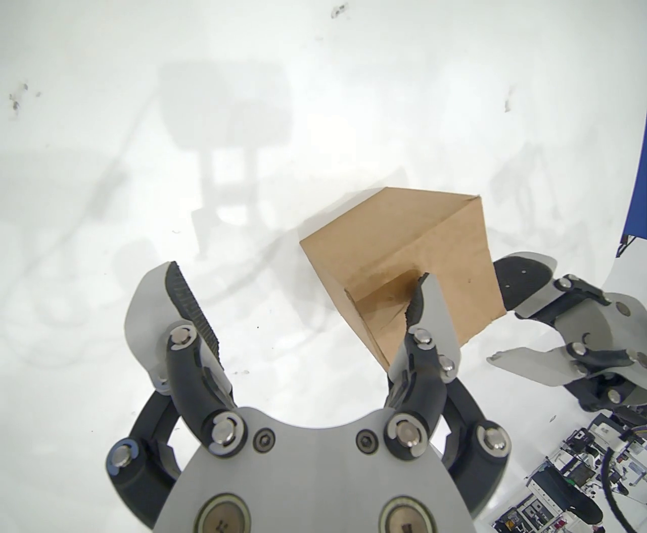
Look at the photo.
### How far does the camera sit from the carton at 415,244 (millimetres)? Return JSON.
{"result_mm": 119}

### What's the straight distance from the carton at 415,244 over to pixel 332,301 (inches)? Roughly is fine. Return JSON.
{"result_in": 4}

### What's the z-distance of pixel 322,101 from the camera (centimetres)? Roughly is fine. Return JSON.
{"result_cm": 15}

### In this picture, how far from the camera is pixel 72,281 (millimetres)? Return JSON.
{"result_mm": 141}

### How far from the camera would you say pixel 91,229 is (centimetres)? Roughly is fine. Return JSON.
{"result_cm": 14}

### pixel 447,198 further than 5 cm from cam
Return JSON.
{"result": true}

